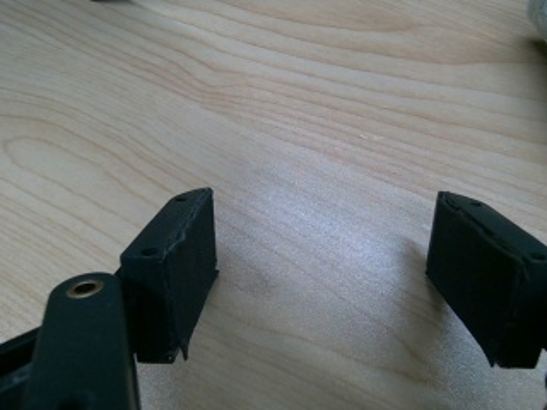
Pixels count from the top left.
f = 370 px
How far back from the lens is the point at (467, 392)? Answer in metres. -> About 0.09 m
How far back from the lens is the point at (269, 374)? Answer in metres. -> About 0.09 m
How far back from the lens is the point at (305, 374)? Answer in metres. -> About 0.09 m
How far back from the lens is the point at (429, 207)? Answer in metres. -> About 0.11 m
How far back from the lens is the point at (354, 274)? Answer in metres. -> About 0.10 m
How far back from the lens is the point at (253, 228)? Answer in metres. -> About 0.11 m
